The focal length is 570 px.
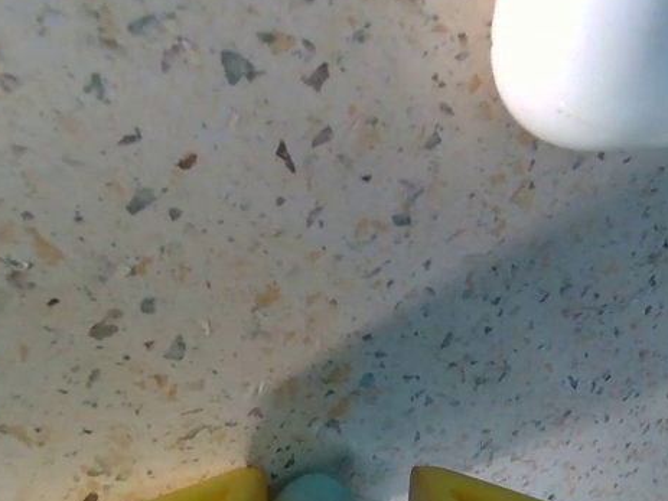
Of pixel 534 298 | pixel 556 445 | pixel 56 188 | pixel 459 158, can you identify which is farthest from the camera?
pixel 556 445

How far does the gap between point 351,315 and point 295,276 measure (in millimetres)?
12

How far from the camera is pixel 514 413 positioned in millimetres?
114

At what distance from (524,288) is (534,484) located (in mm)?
59

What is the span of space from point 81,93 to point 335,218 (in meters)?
0.03

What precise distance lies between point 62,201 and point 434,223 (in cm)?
5.0

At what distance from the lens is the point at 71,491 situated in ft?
0.24

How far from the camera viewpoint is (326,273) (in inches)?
3.12

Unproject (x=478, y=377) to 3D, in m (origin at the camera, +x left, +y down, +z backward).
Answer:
(-0.027, 0.024, -0.104)

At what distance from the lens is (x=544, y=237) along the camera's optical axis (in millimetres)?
97

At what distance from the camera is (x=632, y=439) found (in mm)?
144

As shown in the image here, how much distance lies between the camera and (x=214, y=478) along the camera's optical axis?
0.270 ft

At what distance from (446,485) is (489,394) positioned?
0.03 m

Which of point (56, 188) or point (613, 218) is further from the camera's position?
point (613, 218)

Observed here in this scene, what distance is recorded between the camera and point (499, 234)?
92 millimetres

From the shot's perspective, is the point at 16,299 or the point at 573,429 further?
the point at 573,429

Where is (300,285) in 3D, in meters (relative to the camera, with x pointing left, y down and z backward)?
(0.005, 0.005, -0.078)

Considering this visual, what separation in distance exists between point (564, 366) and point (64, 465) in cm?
9.4

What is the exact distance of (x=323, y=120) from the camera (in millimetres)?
70

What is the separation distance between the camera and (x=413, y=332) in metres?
0.09

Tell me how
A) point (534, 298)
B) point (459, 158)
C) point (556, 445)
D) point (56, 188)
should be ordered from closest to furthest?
point (56, 188) → point (459, 158) → point (534, 298) → point (556, 445)

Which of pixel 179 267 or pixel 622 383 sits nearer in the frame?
pixel 179 267

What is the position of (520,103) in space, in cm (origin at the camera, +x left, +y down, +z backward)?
(-2.3, -1.8, -7.0)
